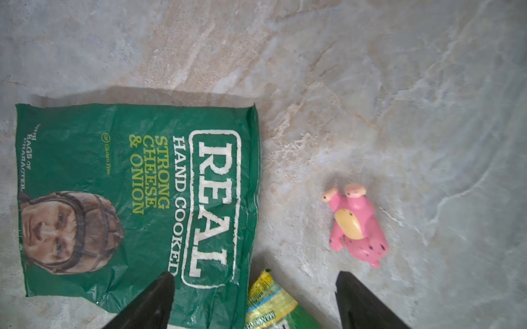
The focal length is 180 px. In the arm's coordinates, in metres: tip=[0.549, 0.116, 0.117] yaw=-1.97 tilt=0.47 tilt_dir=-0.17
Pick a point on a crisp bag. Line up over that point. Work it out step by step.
Crisp bag: pixel (136, 199)
Going straight down, the gripper lands at: (267, 224)
Error right in the picture ≈ -0.132 m
Error up in the picture ≈ 0.023 m
Picture right, in the arm's axes = (cos(yaw), sin(yaw)) = (cos(-1.97), sin(-1.97)) = (-0.389, -0.921)
Picture up, in the arm's axes = (-sin(yaw), cos(yaw)) = (0.921, -0.389)
Move = error right · picture right + error up · picture up = -0.132 · (-0.389, -0.921) + 0.023 · (0.921, -0.389) = (0.073, 0.113) m
Target = tip + move = (0.549, 0.116) + (0.073, 0.113) = (0.622, 0.229) m
Length of the move = √(0.073² + 0.113²) = 0.135 m
Already lined up (within 0.02 m)? 0.135 ≥ 0.02, so no
